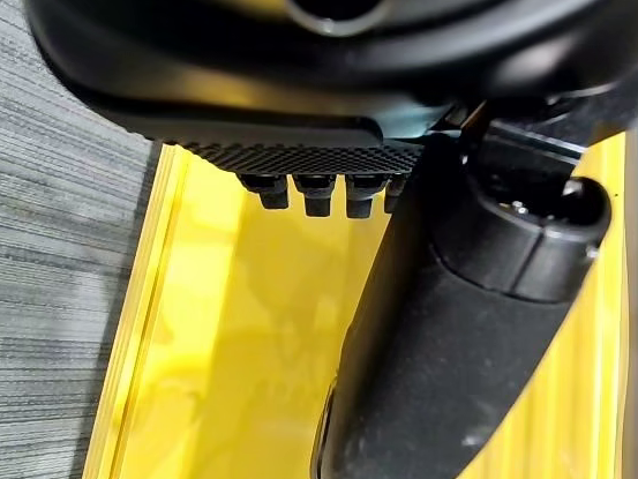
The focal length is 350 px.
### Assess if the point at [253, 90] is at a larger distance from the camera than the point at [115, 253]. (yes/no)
No.

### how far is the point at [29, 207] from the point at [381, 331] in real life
About 53.2 cm, straight-line.

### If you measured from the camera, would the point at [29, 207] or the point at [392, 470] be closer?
Closer: the point at [392, 470]

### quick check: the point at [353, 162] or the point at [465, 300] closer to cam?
The point at [465, 300].

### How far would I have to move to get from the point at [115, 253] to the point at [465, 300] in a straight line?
Close to 54.9 cm.

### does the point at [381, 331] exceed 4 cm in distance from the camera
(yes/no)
Yes.

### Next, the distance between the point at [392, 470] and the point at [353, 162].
It's about 7.1 cm.

